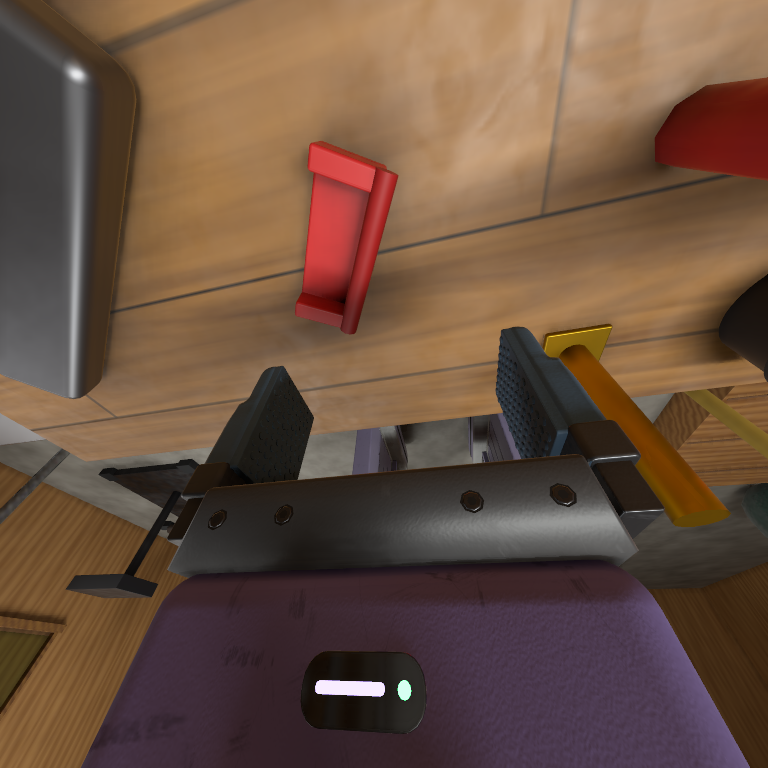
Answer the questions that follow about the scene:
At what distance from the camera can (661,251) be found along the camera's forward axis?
209 mm

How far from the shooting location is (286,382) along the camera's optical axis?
12.7cm

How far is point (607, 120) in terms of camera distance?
0.529 ft

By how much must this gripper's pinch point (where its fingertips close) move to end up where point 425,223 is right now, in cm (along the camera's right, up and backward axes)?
(2.6, 11.4, -6.9)

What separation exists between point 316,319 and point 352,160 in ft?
0.349

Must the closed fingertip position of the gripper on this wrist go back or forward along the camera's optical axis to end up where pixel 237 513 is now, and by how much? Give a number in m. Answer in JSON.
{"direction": "back", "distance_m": 0.063}

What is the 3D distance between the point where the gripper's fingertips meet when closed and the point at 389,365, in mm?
162

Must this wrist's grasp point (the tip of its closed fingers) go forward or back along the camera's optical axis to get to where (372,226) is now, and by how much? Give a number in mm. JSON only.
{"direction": "forward", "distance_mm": 40}

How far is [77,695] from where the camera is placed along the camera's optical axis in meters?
2.224

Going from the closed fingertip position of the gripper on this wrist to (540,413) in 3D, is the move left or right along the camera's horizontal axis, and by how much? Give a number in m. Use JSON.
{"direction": "right", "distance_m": 0.042}

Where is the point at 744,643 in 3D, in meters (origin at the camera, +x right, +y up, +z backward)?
(4.662, -3.356, -3.562)

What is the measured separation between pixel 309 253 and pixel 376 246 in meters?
0.057

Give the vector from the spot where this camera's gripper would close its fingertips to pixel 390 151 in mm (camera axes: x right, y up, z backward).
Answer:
(0, 144, -42)

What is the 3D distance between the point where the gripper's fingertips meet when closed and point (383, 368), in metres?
0.164

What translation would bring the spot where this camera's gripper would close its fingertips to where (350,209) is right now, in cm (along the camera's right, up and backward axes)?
(-2.7, 11.6, -5.5)

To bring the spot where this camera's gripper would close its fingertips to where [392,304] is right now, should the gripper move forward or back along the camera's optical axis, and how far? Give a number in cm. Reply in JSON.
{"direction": "forward", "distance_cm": 11.3}

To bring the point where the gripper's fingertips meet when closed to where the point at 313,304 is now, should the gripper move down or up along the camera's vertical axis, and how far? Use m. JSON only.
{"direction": "up", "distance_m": 0.061}

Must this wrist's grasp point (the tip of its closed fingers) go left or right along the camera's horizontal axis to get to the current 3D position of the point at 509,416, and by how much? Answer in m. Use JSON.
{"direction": "right", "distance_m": 0.049}

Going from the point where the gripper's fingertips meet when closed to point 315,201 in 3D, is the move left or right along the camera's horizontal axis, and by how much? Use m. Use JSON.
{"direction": "left", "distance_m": 0.050}

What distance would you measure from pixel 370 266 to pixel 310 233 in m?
0.052
